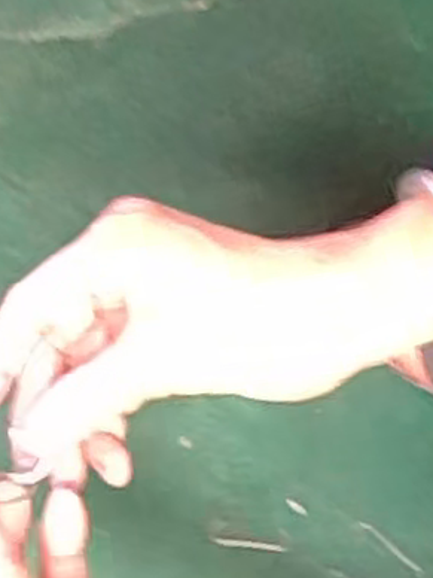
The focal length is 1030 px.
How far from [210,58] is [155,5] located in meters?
0.060

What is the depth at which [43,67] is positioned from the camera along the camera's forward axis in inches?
27.87

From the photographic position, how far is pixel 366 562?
1.921ft

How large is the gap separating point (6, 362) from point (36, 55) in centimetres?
42.7

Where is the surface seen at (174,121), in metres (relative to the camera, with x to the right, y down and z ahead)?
(-0.028, -0.113, 0.689)

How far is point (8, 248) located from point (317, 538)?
0.262 m

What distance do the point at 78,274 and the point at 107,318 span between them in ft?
0.098

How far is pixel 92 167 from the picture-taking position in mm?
675

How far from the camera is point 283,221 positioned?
2.228 ft

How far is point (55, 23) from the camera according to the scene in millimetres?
725

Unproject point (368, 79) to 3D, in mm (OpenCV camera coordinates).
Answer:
(105, -146, 712)

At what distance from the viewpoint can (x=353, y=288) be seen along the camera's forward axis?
1.054ft

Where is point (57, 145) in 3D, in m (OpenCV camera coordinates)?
(-0.107, -0.096, 0.680)

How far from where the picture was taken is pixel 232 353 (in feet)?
1.048

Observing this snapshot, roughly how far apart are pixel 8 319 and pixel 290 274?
9.2cm

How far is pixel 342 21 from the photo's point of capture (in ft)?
2.417

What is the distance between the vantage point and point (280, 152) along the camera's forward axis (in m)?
0.685

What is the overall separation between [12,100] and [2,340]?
15.57 inches
